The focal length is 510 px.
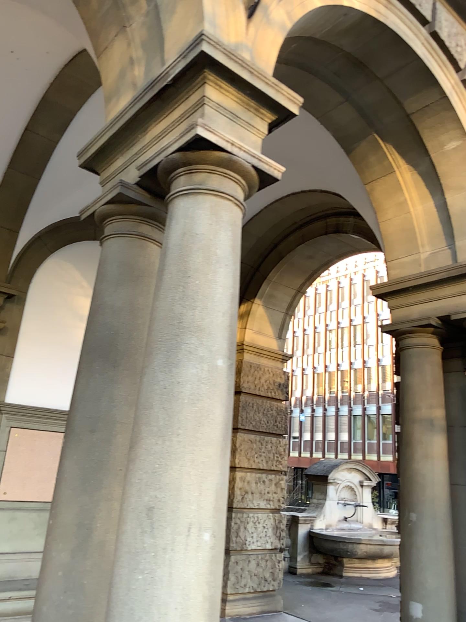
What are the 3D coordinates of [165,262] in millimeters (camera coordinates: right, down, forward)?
(-287, -179, 2201)

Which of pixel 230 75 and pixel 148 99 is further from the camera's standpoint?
pixel 148 99

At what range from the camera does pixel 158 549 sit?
1.80 m

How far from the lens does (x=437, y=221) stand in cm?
453

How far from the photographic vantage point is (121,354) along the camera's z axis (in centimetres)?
258

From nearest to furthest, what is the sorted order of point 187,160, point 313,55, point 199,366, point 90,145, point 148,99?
point 199,366
point 187,160
point 148,99
point 90,145
point 313,55

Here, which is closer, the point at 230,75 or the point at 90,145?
the point at 230,75

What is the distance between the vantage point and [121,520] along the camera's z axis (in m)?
1.90

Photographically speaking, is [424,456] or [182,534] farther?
[424,456]

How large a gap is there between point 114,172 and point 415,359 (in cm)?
302

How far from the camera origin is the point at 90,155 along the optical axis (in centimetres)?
308

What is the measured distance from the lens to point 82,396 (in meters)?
2.51

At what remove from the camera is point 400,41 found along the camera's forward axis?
3785 mm

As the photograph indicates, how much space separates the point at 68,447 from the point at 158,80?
180 cm

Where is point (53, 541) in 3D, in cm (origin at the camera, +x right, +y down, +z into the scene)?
(-80, 107, 231)

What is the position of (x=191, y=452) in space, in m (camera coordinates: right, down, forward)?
(-0.15, 0.55, 1.91)

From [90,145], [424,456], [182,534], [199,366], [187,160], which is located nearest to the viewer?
[182,534]

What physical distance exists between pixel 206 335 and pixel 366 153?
3.50 meters

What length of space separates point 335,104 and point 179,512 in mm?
3692

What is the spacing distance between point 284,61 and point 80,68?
183cm

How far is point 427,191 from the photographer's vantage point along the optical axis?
4.59 metres

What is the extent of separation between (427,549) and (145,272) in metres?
3.19

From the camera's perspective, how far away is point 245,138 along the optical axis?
2.43 m
